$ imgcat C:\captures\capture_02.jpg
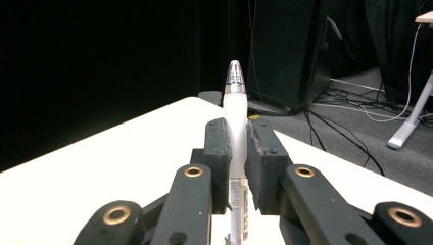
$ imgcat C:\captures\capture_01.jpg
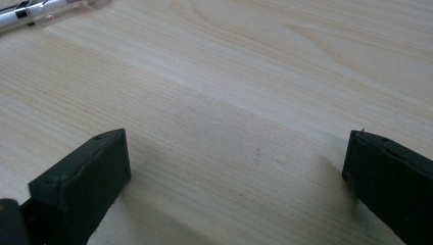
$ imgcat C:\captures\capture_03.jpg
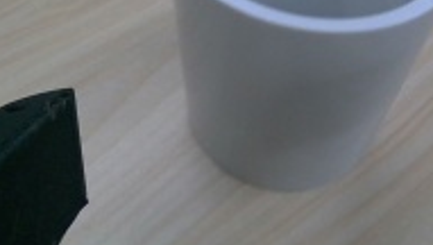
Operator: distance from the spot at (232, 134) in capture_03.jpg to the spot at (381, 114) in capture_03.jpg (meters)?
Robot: Approx. 0.054 meters.
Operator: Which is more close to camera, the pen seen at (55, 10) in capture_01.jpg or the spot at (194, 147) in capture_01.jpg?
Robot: The spot at (194, 147) in capture_01.jpg.
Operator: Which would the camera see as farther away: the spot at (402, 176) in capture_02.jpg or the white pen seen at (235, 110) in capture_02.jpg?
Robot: The spot at (402, 176) in capture_02.jpg.
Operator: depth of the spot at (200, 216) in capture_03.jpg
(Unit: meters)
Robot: Approx. 0.190 meters.
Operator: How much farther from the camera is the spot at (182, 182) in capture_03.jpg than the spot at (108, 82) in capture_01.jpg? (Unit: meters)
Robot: 0.076 meters.
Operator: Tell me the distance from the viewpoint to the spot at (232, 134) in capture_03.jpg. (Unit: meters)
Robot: Approx. 0.174 meters.
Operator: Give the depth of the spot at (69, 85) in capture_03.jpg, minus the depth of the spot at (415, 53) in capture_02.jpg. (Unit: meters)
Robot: -1.323 meters.
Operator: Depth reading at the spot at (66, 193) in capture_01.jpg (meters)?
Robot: Approx. 0.052 meters.
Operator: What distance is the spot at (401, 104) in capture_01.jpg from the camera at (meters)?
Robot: Approx. 0.114 meters.
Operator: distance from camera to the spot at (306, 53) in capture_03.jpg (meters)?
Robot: Approx. 0.126 meters.
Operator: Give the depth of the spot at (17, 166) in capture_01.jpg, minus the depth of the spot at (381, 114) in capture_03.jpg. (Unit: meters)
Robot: -0.072 meters.
